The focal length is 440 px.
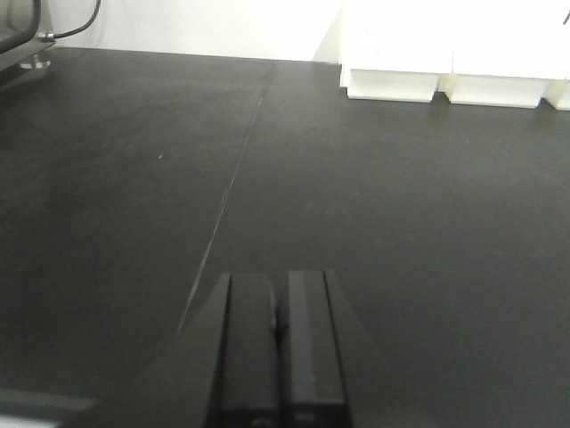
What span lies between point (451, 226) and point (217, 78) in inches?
19.54

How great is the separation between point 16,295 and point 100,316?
0.230 feet

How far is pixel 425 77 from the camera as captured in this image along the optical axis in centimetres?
66.2

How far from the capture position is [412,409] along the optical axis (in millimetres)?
67

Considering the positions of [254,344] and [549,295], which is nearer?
[254,344]

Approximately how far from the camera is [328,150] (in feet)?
1.778

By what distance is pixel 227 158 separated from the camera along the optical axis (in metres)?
0.516

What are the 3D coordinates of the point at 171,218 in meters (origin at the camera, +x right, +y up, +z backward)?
(-0.097, -0.023, -0.412)

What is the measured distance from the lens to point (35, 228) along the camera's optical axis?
393 millimetres

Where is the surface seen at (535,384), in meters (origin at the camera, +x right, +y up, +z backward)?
(0.162, -0.119, -0.276)

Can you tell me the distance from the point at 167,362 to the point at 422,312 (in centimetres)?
28.0

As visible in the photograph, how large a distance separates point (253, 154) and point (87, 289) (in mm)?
255

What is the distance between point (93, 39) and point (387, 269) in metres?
0.811

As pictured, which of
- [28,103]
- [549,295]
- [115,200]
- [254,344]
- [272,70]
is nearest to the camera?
[254,344]

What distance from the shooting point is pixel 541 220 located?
1.422 feet

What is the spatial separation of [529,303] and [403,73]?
41.4 cm

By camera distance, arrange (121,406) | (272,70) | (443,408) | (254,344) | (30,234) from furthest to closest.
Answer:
(272,70)
(30,234)
(443,408)
(254,344)
(121,406)

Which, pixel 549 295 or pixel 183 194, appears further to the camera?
pixel 183 194

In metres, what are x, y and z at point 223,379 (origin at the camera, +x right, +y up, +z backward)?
(-0.009, -0.033, -0.078)

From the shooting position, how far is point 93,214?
1.361 ft

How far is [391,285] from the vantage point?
1.132 ft

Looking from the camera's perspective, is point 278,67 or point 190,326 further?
point 278,67

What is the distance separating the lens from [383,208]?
436mm
